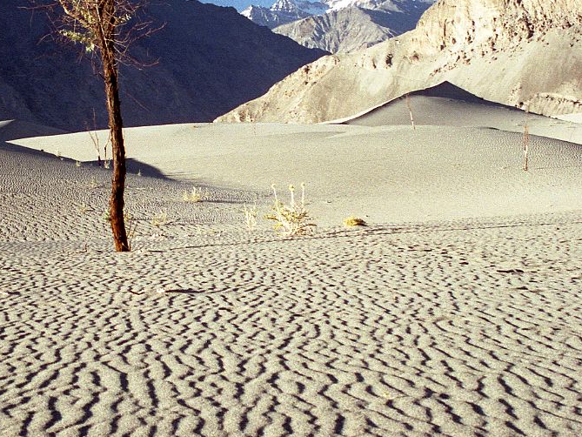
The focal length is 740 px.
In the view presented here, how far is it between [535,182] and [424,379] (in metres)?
21.0

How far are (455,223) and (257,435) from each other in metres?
11.6

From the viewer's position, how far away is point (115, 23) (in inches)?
419

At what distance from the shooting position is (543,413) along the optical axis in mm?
4180

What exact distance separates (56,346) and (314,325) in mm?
2089

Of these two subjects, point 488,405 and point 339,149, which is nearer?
point 488,405

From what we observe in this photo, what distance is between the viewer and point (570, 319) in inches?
248

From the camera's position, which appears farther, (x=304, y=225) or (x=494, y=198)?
(x=494, y=198)

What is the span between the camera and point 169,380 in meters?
4.70

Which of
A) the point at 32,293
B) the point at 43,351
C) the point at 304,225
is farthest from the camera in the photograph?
the point at 304,225

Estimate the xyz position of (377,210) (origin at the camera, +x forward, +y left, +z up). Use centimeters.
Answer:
(1984, -223, 23)

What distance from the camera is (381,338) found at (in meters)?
5.77

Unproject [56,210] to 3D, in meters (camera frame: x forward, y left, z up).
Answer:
(17.19, 5.57, 0.18)

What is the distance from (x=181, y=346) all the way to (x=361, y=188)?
1924 cm

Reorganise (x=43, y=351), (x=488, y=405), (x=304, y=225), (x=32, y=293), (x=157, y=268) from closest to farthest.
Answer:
(x=488, y=405) < (x=43, y=351) < (x=32, y=293) < (x=157, y=268) < (x=304, y=225)

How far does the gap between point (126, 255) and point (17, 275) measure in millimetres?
2072

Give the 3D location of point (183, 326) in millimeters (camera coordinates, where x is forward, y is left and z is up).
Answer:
(6144, 898, -888)

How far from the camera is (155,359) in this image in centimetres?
516

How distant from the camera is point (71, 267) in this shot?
948 centimetres

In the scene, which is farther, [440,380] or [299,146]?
[299,146]

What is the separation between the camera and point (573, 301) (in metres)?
6.95

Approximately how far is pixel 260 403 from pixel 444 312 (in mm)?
2753

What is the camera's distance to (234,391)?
14.8 feet
